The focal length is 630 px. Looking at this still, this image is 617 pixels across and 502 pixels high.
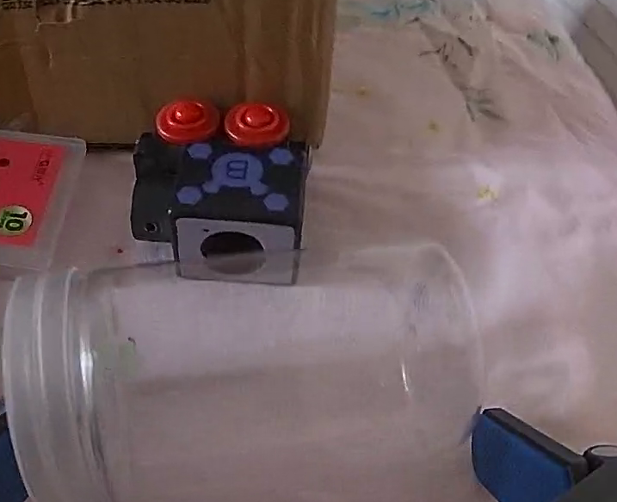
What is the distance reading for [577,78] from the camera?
0.898ft

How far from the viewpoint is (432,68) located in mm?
265

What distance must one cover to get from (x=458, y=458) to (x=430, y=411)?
0.014 metres

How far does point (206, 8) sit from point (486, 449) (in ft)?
0.446

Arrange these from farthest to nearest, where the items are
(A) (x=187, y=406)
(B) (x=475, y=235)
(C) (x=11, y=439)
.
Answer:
(B) (x=475, y=235), (A) (x=187, y=406), (C) (x=11, y=439)

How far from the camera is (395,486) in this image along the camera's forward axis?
13.3 centimetres

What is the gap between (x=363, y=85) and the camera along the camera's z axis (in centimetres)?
25.2

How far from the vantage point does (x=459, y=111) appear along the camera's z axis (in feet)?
0.799

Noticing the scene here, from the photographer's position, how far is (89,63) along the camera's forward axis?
0.601 ft

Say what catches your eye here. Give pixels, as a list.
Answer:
- clear empty jar [239,351]

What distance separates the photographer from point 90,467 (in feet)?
0.348

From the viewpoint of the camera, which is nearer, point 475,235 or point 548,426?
point 548,426

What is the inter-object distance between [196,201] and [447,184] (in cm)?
9.0

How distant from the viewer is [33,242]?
0.172m

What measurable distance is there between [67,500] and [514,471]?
0.273 feet

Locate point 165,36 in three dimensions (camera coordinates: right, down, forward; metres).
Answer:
(-0.041, -0.063, 0.178)

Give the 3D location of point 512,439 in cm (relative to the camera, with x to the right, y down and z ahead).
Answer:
(3.8, 3.5, 11.3)

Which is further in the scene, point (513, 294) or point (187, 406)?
point (513, 294)
